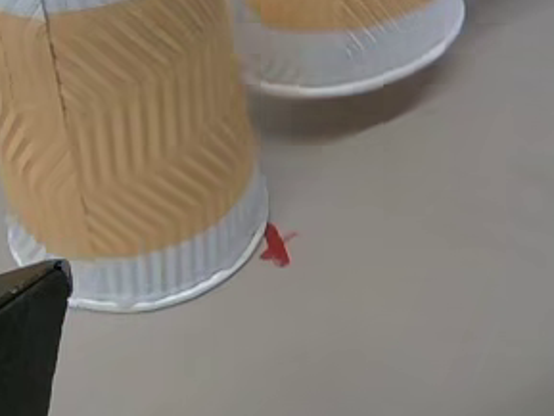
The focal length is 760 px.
Operator: How far away does the spot at x=497, y=184 sit from the point where this was shot? Use millimeters.
Robot: approximately 228 millimeters
Operator: How far away does the spot at x=271, y=315 sit from the point where this was shot? Use millimeters.
Robot: approximately 196 millimeters
Operator: How far away does the spot at x=430, y=79 sit from the point where this was shot? Use millimeters.
Robot: approximately 264 millimeters
Operator: How far away does the spot at x=79, y=96 sit from the point where this was shot? Use millimeters.
Robot: approximately 165 millimeters
Operator: How far away does the spot at x=290, y=313 sit from the point where this was shot? Use millimeters.
Robot: approximately 197 millimeters
